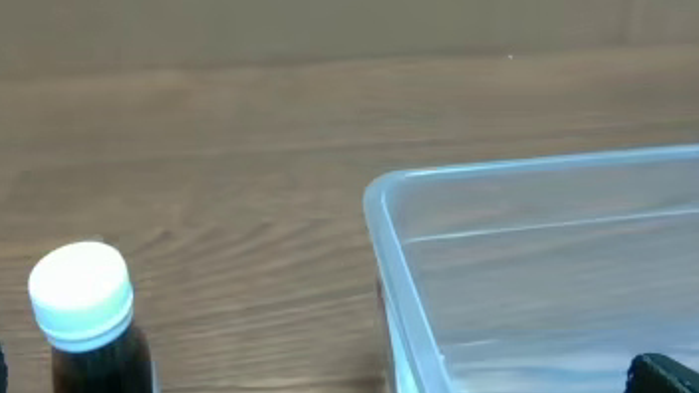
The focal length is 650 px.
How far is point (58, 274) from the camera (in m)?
0.202
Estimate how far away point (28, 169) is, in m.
0.462
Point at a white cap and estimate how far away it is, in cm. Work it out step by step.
Position in the image: (78, 282)
Endpoints: (35, 308), (129, 285)
Apparent span = √((129 − 35)² + (308 − 285)²) = 97 px
True span ≈ 2.8 cm
Distance from the camera = focal length × true span ÷ apparent span = 650 × 2.8 ÷ 97 = 18.8 cm
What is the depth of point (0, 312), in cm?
34.0
